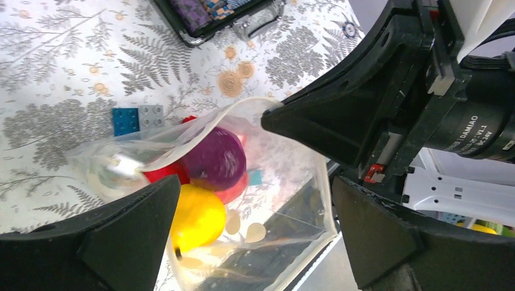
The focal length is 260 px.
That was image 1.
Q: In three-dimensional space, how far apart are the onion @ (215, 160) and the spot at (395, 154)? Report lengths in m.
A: 0.158 m
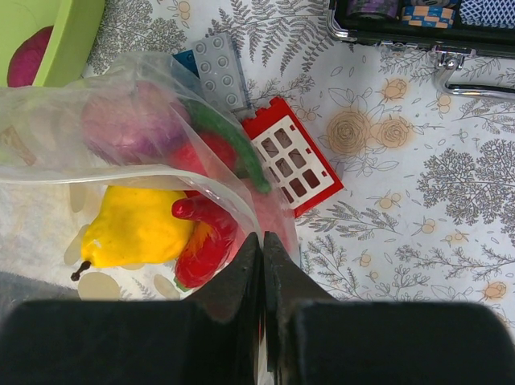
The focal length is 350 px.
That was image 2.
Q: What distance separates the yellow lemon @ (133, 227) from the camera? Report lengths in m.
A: 0.233 m
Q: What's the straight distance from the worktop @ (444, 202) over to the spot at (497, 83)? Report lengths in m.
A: 0.112 m
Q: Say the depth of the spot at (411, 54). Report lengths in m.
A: 0.305 m
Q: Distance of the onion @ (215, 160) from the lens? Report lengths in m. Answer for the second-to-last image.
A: 0.253 m
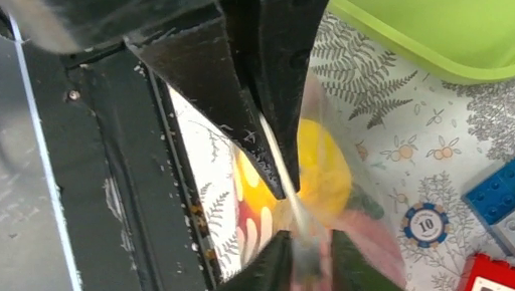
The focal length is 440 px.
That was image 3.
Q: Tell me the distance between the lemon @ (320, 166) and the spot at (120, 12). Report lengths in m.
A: 0.172 m
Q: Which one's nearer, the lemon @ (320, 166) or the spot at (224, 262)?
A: The lemon @ (320, 166)
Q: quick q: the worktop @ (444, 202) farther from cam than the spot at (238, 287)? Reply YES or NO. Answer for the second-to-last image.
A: YES
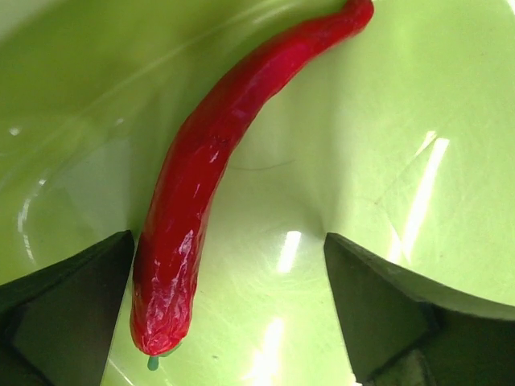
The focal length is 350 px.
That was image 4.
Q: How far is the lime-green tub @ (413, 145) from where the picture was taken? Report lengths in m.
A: 0.143 m
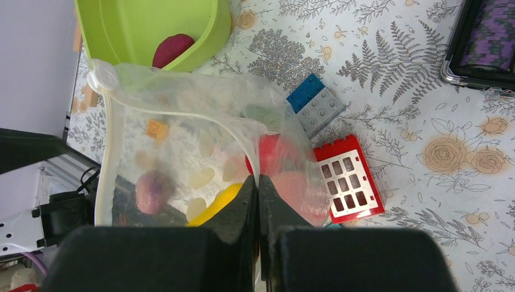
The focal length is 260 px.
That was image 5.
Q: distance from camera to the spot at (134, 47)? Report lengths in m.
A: 0.516 m
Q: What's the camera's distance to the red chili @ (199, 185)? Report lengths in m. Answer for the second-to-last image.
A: 0.120 m
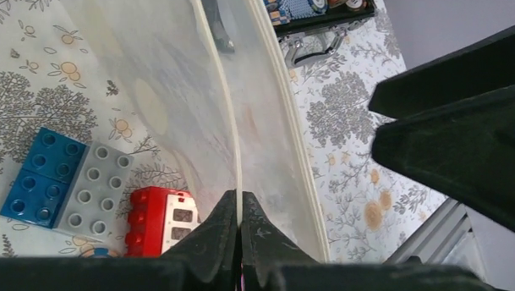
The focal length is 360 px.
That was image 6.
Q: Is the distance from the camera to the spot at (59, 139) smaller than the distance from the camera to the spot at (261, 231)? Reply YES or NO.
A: NO
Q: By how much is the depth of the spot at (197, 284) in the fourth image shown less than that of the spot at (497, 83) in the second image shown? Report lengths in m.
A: 0.136 m
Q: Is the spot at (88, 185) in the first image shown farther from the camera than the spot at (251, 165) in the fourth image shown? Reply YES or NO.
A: YES
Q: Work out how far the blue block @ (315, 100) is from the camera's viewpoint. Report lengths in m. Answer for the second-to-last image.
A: 0.334 m
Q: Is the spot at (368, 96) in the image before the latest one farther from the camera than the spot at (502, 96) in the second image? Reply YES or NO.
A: YES
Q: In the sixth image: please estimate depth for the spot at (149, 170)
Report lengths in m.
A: 0.308 m
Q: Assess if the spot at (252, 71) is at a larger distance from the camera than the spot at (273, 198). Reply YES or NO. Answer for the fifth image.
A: YES
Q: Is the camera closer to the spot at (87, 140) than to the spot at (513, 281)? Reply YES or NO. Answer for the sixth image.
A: YES
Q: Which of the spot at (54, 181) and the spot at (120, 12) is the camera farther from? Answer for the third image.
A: The spot at (54, 181)
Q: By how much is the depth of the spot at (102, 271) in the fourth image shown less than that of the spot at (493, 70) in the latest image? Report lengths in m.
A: 0.035 m
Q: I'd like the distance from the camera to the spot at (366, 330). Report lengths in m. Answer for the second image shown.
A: 0.031 m
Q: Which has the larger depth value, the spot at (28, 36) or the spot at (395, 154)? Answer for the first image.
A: The spot at (28, 36)
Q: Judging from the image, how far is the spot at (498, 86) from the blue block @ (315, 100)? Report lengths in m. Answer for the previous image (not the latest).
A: 0.181 m
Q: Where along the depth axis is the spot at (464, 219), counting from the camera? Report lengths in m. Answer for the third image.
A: 0.358 m
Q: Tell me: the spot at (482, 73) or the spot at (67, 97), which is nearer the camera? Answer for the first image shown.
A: The spot at (482, 73)
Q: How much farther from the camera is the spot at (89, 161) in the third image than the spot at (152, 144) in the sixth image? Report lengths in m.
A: 0.141 m
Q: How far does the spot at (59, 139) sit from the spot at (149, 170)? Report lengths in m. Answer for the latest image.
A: 0.079 m
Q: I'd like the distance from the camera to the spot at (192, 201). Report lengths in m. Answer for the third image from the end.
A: 0.121 m
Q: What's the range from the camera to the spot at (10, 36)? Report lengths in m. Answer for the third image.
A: 0.517 m
